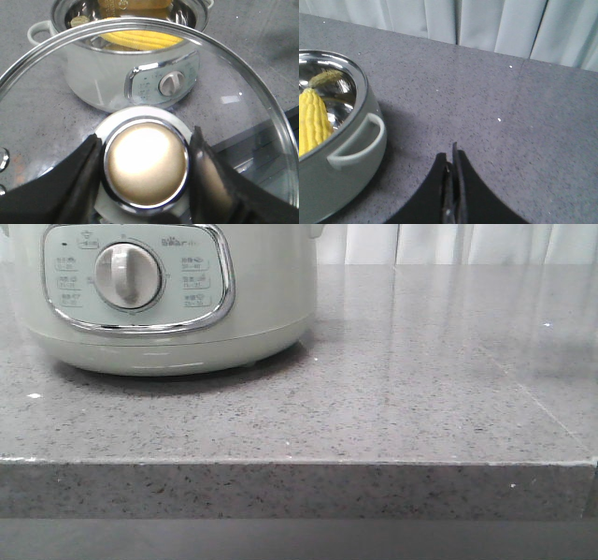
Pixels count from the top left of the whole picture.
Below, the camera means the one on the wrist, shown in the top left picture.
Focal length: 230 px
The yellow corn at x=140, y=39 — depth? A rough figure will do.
37 cm
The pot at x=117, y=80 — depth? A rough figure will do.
31 cm
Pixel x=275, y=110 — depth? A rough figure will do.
20 cm
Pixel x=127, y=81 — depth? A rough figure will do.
31 cm
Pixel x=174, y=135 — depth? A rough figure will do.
11 cm
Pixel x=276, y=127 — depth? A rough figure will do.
20 cm
